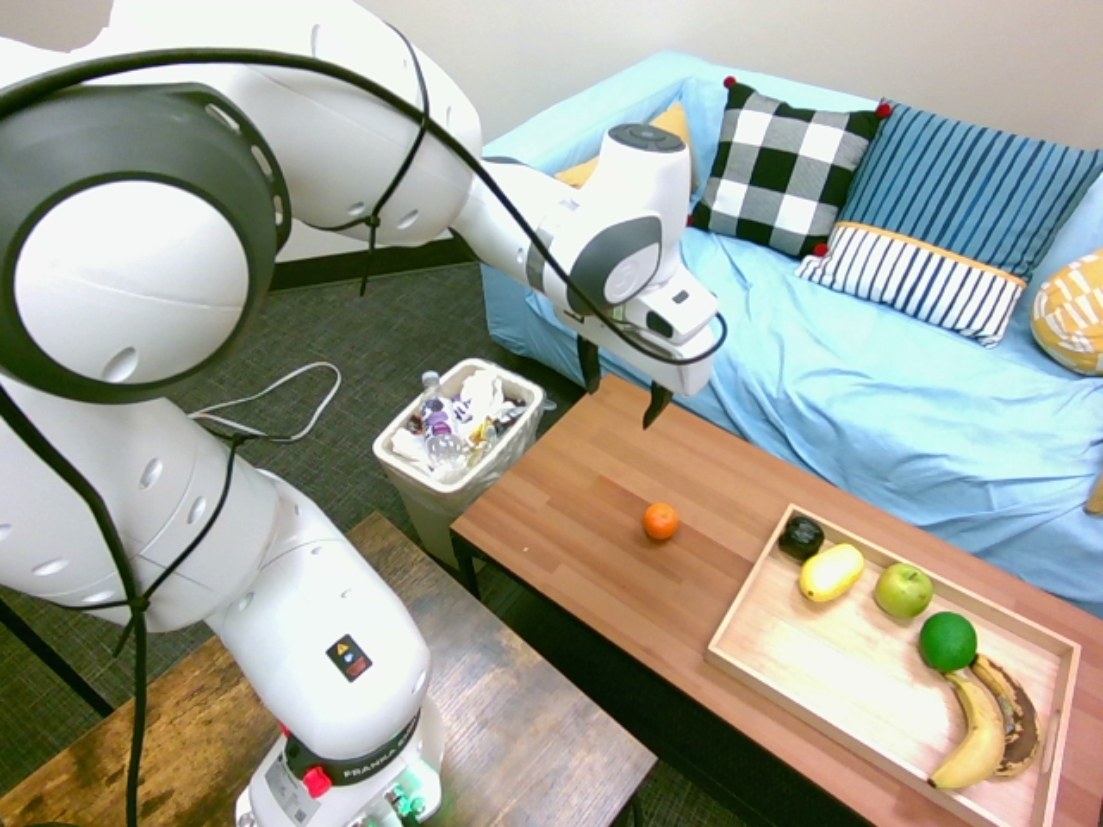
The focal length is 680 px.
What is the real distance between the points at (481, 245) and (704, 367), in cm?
26.3
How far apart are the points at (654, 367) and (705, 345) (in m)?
0.067
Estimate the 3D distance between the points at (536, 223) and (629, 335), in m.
0.203
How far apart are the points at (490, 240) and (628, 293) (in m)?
0.134
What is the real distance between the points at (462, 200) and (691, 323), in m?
0.336
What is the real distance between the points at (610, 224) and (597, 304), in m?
0.068
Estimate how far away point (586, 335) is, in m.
0.814
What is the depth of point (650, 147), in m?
0.581
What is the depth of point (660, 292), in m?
0.679
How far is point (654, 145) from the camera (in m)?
0.583
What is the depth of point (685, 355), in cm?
69.1
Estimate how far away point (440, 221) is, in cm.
39.8
